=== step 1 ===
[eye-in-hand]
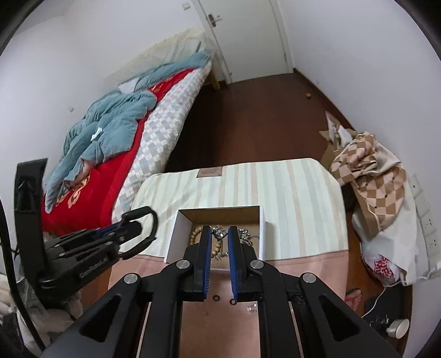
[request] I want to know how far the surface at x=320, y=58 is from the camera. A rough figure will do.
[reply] ~100 cm.
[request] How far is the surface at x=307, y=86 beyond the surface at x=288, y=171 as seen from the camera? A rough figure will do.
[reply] ~112 cm.
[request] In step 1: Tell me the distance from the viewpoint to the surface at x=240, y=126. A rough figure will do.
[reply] ~137 cm.
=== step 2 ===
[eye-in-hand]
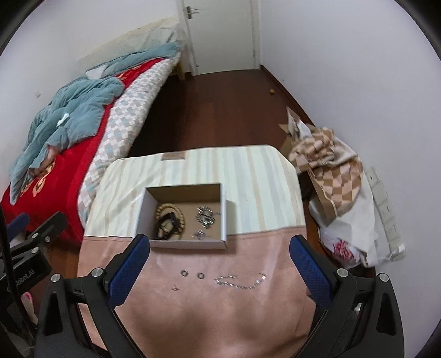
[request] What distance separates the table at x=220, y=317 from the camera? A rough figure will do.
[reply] ~25 cm.
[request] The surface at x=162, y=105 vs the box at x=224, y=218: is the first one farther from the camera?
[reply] Yes.
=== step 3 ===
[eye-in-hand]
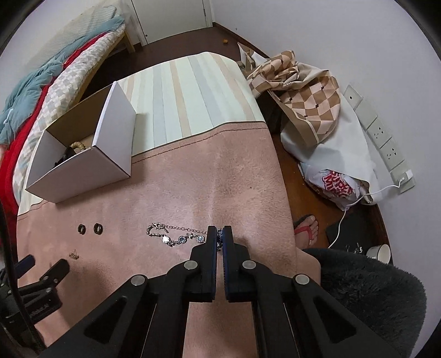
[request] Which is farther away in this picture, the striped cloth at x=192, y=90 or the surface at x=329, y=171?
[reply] The surface at x=329, y=171.
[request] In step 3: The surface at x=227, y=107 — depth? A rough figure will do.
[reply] ~22 cm.
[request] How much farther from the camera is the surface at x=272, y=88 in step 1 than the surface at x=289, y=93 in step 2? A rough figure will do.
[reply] 28 cm.
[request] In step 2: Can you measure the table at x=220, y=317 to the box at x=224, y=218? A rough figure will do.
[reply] ~20 cm.
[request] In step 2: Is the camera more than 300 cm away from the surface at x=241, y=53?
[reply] No.
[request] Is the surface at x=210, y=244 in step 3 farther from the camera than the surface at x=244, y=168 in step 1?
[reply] No.
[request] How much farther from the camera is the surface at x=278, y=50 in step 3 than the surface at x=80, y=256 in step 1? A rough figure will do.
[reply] 71 cm.
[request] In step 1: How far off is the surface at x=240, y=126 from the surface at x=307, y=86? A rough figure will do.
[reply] ~102 cm.
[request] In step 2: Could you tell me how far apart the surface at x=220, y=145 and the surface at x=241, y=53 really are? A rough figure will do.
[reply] ~161 cm.
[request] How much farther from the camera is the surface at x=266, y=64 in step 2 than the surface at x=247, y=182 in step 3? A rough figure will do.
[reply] 158 cm.
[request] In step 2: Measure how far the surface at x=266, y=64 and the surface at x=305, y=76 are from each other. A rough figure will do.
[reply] ~99 cm.
